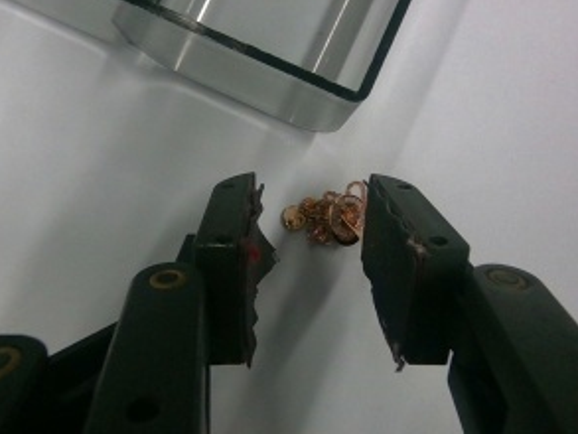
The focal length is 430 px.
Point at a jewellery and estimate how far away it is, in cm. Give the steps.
Position in the image: (328, 216)
Endpoints: (324, 194), (324, 243)
Size in pixels = 243 - 194 = 49 px
Real size ≈ 1.4 cm
Depth = focal length · real size / size in pixels = 430 · 1.4 / 49 = 12.3 cm
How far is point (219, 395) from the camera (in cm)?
12.5
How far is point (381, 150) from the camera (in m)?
0.128
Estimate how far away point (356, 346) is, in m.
0.126
